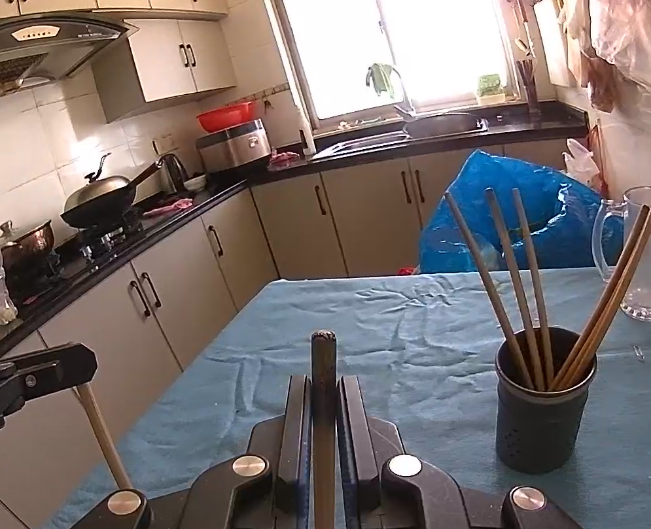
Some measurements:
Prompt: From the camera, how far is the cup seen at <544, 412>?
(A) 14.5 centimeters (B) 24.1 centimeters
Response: B

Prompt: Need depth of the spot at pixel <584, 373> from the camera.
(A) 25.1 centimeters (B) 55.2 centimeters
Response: A

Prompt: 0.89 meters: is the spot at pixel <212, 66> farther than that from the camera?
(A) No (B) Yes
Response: B

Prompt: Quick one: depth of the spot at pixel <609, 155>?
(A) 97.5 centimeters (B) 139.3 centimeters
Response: A

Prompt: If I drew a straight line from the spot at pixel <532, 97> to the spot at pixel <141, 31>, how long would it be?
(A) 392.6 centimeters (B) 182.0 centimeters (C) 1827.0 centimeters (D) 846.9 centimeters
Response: B

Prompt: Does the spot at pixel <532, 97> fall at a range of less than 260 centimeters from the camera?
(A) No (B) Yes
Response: B

